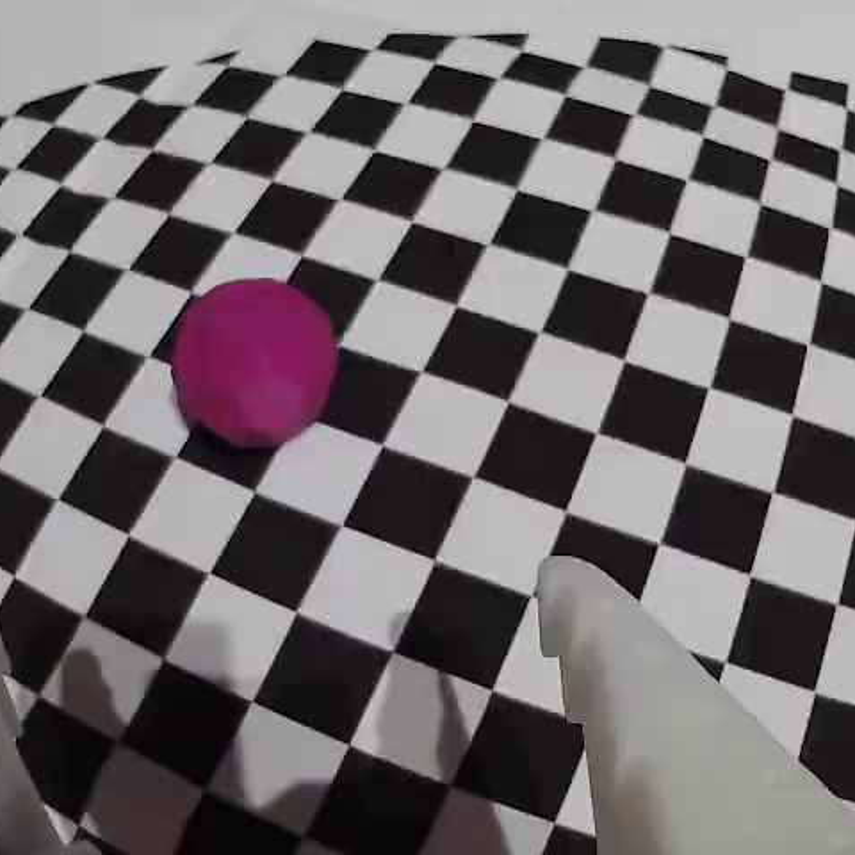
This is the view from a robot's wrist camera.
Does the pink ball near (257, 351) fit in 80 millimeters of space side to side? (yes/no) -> yes
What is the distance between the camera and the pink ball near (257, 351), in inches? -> 7.2 inches
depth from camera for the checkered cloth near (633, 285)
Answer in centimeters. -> 22.6 centimeters
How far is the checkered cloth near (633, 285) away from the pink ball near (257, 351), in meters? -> 0.092 meters
